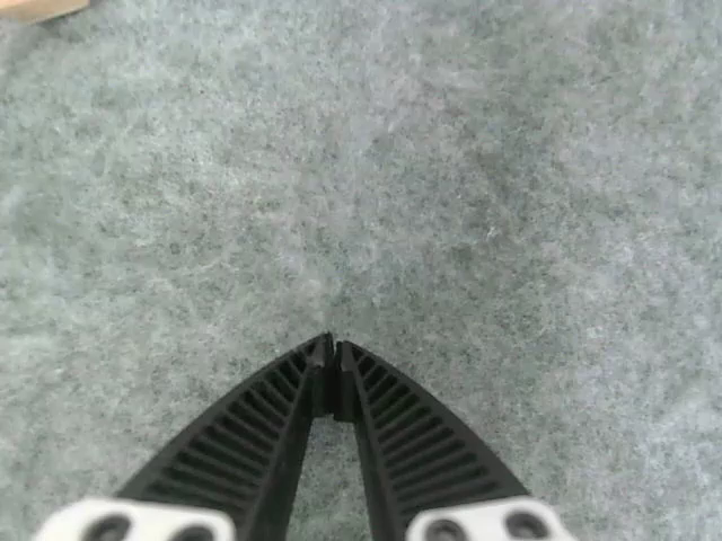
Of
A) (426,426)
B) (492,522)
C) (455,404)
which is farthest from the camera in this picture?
(455,404)

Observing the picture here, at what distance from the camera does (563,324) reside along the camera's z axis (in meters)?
0.136

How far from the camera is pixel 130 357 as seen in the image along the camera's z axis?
0.423 ft

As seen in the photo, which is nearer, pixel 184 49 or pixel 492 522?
pixel 492 522

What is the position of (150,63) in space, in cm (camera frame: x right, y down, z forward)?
(-5.5, -5.4, 13.8)

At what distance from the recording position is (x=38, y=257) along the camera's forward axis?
130mm

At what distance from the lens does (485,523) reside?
0.070 metres

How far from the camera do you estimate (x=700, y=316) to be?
0.452 feet

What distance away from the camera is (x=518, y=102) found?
0.468ft

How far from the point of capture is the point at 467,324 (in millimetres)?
135

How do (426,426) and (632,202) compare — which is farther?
(632,202)

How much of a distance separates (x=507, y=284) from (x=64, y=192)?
0.386 ft

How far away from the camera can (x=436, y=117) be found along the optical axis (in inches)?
5.54

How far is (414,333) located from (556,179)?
0.189 ft

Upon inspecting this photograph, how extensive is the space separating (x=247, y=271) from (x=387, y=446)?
62mm

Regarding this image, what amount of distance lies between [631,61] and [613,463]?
0.110m

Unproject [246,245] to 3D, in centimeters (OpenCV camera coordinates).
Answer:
(-2.8, -0.5, 13.4)

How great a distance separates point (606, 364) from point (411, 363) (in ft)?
0.169

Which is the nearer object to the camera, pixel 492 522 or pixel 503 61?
pixel 492 522

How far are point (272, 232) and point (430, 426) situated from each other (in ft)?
0.213

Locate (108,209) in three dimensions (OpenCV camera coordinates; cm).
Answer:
(-6.3, -1.4, 13.3)

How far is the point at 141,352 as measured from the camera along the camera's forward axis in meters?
0.129

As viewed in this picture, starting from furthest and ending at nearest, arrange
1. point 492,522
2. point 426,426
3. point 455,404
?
1. point 455,404
2. point 426,426
3. point 492,522
